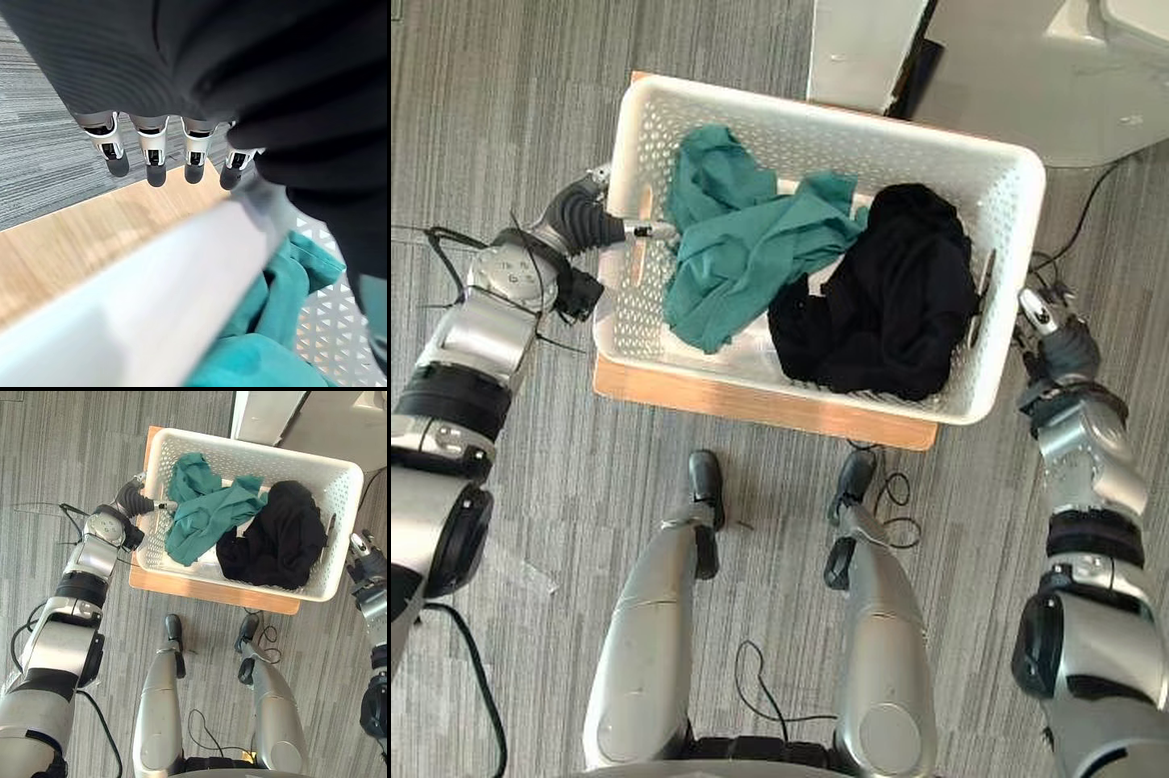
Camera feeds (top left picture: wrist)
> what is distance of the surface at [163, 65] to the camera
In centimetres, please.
About 6.6 centimetres from the camera.
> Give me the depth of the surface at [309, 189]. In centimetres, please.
Depth: 6.4 centimetres.
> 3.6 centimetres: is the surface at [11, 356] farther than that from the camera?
Yes.
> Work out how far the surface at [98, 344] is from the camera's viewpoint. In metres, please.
Somewhere near 0.074 metres.
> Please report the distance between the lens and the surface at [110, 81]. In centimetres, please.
7.5 centimetres.
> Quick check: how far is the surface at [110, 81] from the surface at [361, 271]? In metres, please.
It comes to 0.088 metres.
